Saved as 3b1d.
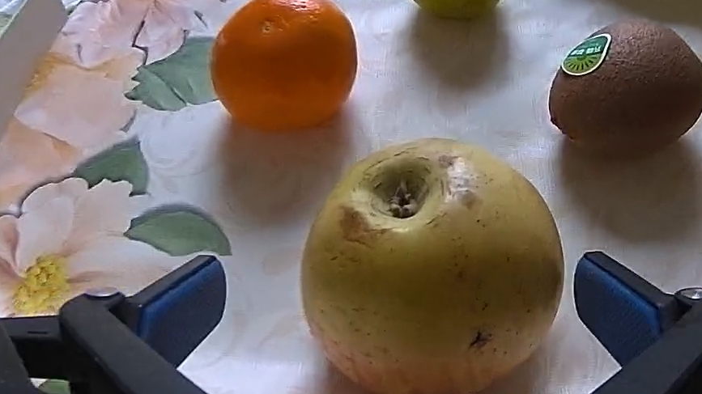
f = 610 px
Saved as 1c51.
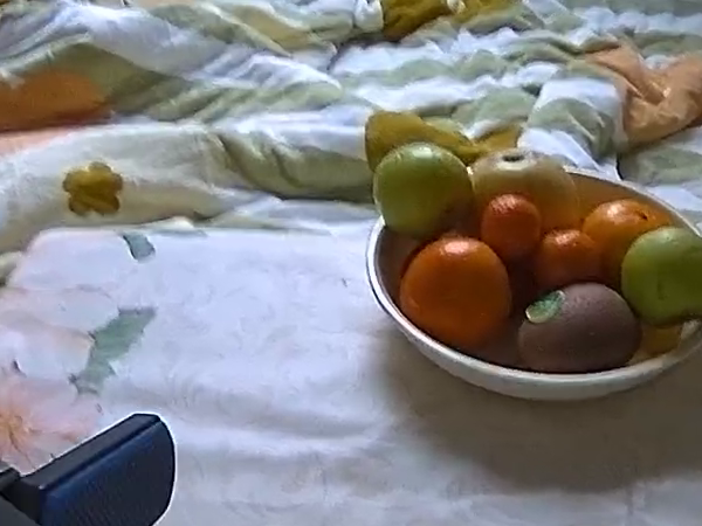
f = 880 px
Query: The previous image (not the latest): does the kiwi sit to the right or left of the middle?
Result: right
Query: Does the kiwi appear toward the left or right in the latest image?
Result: right
